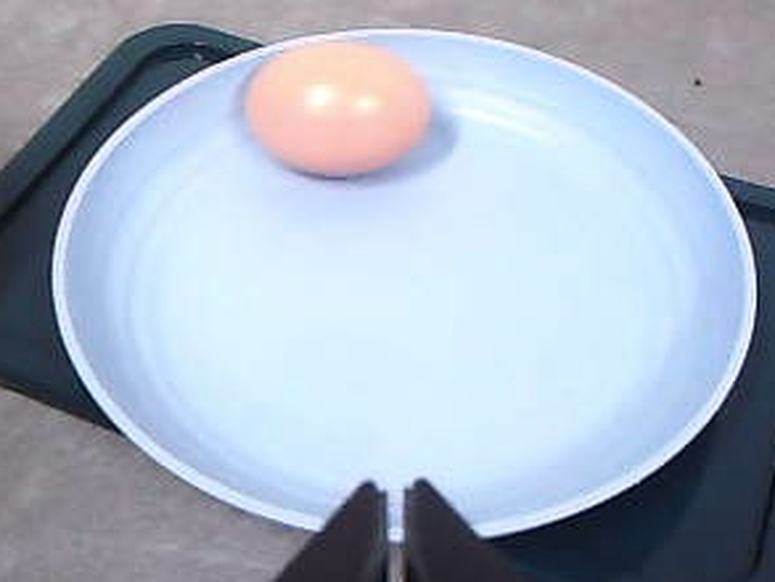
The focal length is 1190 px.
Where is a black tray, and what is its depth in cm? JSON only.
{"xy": [699, 551], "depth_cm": 30.8}
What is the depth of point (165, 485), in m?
0.32
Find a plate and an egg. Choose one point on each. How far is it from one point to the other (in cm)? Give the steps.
Plate: at (506, 318), depth ~ 35.4 cm
Egg: at (342, 107), depth ~ 36.2 cm
Offset across the image ~ 8.0 cm
Depth offset = 36.2 - 35.4 = 0.8 cm
Distance = sqrt(offset across the image**2 + depth offset**2) = sqrt(8.0**2 + 0.8**2) = 8.0 cm
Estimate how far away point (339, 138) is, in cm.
36.3
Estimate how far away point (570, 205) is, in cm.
38.3
